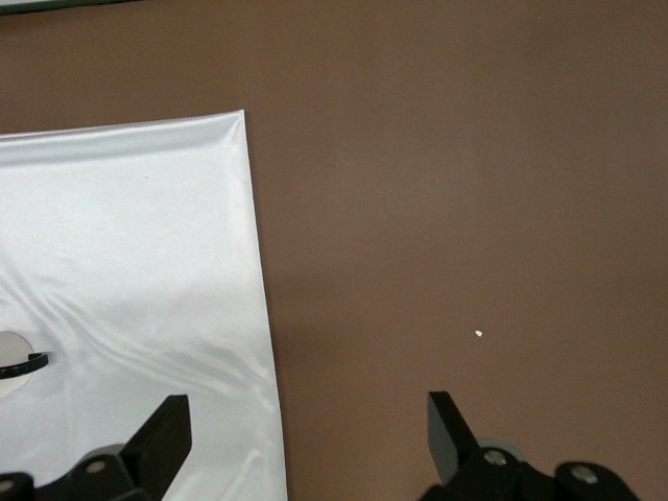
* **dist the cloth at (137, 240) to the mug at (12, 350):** 240mm
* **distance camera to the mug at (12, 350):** 575mm
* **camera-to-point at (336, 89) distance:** 570mm
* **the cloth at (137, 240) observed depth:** 576mm
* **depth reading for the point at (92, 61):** 565mm
